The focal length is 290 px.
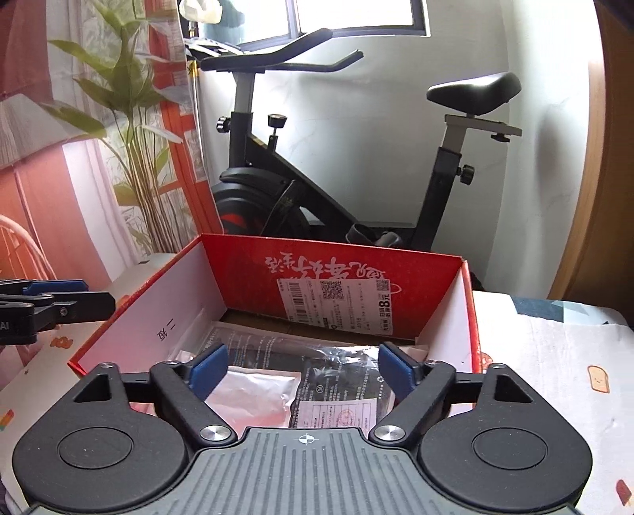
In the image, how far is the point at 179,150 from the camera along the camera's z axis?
649 millimetres

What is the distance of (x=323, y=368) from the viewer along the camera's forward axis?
24.8 centimetres

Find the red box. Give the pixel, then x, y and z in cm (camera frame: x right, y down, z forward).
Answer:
(341, 273), at (4.0, -0.3, 30.4)

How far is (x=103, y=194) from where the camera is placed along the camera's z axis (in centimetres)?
48.2

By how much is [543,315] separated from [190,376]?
459mm

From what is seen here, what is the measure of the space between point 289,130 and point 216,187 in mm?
360

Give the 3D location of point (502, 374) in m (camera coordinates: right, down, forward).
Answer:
(0.063, 0.031, 0.074)

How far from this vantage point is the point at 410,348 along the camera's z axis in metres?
0.249

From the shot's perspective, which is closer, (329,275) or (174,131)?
(329,275)

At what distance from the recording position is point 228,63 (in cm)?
48.1

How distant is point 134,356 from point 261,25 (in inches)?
51.40

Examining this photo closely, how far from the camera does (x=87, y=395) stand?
0.065 metres

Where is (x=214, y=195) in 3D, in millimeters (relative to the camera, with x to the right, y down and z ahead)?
(-284, -262, 901)

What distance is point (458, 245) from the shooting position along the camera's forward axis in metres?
1.024

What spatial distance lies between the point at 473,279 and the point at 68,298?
1.197 metres

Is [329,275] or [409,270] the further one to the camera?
[329,275]

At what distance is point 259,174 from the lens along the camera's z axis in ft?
2.681

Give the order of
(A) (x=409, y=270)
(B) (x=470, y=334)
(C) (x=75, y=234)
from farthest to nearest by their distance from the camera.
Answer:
1. (C) (x=75, y=234)
2. (A) (x=409, y=270)
3. (B) (x=470, y=334)
